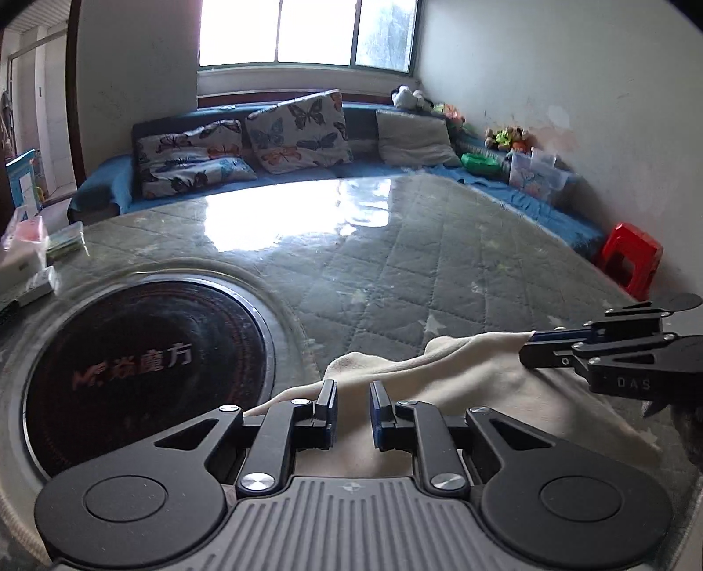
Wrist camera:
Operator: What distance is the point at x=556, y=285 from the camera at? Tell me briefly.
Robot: 0.356 metres from the camera.
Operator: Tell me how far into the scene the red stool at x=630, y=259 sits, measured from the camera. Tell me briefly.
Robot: Roughly 1.204 metres from the viewpoint.
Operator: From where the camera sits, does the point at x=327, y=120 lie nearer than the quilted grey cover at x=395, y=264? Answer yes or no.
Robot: No
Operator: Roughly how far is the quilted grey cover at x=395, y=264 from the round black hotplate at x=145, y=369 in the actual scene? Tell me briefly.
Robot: Roughly 0.267 metres.
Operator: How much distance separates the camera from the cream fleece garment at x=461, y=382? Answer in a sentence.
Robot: The depth is 0.191 metres.
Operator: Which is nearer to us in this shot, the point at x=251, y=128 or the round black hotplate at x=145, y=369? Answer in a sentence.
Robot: It looks like the round black hotplate at x=145, y=369 is nearer.
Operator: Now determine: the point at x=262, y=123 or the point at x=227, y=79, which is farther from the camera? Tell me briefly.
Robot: The point at x=227, y=79, by depth.
